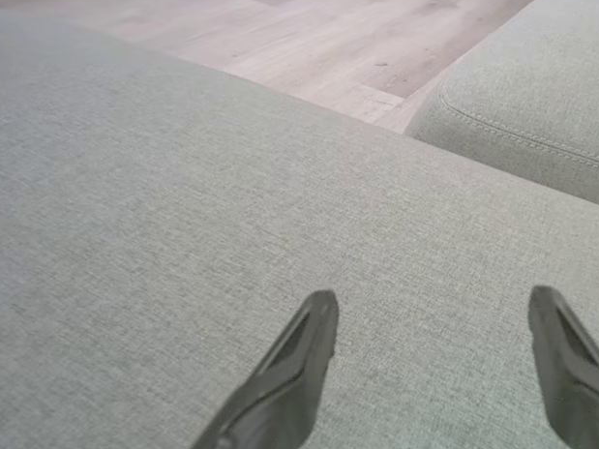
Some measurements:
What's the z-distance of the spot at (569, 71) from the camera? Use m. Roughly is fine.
Looks like 0.44 m.
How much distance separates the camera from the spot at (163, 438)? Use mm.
Somewhere near 155 mm.
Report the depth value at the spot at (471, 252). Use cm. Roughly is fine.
22 cm or so.
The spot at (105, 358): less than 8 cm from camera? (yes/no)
No.
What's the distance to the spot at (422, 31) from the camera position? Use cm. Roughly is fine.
Maybe 155 cm.
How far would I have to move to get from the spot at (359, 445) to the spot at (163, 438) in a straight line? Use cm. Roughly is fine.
Around 6 cm.
